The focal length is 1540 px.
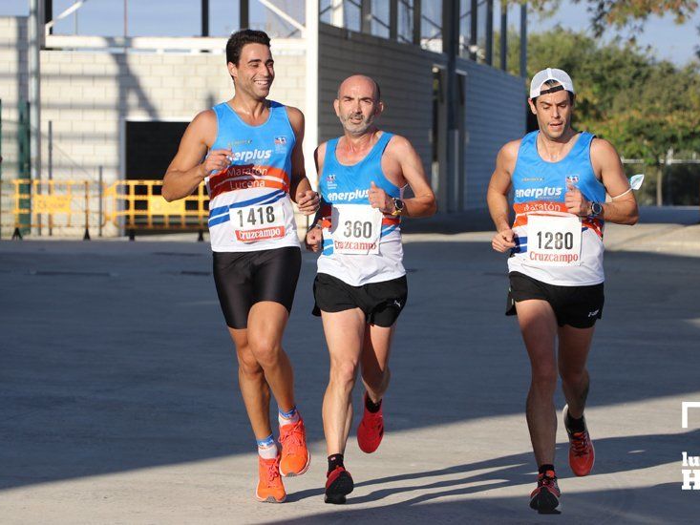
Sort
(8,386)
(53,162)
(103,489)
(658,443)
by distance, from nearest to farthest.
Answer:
(103,489)
(658,443)
(8,386)
(53,162)

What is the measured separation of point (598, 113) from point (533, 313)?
66921 millimetres

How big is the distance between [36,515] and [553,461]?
2.23 m

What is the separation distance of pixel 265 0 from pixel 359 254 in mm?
22572

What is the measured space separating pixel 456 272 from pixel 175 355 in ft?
31.8

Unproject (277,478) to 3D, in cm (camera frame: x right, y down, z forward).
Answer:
(-32, 95, 678)

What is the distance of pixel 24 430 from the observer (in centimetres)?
854

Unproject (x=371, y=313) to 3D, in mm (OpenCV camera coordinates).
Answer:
(100, 243, 7300)

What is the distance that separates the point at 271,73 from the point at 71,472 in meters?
2.13

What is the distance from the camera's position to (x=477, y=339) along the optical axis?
43.4ft

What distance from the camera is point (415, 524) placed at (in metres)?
6.32

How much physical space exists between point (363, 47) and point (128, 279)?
15.6 m

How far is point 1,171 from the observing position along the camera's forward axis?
30.3 metres

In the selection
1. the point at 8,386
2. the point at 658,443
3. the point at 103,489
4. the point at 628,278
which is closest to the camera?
the point at 103,489

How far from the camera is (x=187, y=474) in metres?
7.35

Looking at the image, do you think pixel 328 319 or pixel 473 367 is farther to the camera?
pixel 473 367

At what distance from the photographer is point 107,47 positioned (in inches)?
1227

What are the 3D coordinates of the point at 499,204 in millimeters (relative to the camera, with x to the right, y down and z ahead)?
(725, -279, 7423)

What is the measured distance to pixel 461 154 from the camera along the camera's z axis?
4410 cm

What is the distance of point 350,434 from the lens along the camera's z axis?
8586mm

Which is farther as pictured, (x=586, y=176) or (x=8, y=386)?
(x=8, y=386)

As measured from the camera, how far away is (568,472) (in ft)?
24.6

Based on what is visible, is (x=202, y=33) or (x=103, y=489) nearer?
(x=103, y=489)
